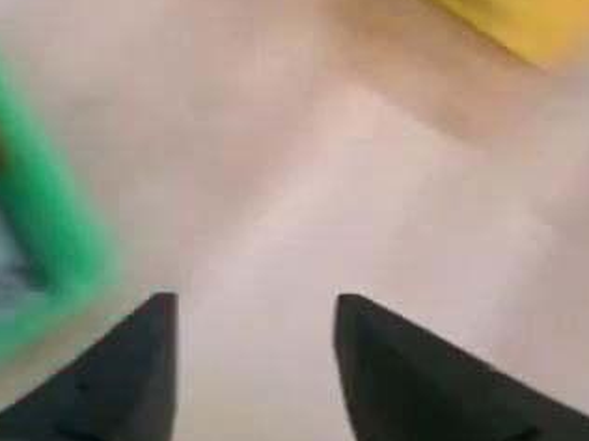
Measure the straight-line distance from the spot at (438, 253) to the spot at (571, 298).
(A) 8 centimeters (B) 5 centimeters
(B)
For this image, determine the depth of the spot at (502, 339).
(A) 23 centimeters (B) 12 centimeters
(A)
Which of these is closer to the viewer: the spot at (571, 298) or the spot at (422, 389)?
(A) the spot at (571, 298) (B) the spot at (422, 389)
(B)
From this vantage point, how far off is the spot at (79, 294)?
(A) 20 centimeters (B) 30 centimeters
(A)
